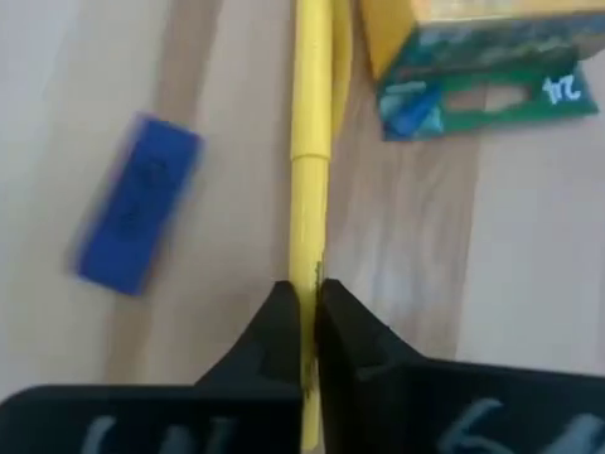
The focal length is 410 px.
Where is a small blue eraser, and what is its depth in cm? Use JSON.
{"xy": [136, 206], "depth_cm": 11.1}
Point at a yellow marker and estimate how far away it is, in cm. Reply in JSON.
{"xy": [311, 150], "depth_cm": 10.7}
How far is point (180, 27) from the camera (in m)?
0.125
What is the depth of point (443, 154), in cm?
12.5
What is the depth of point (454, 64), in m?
0.116
